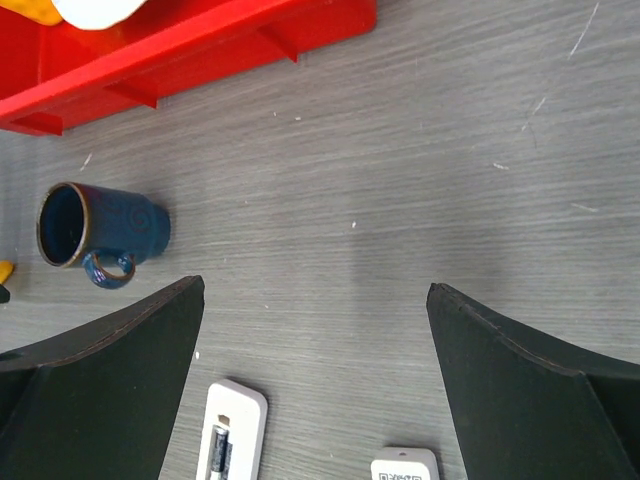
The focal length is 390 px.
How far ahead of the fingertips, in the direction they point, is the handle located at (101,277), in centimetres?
about 7.4 centimetres
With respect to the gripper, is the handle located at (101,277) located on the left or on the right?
left
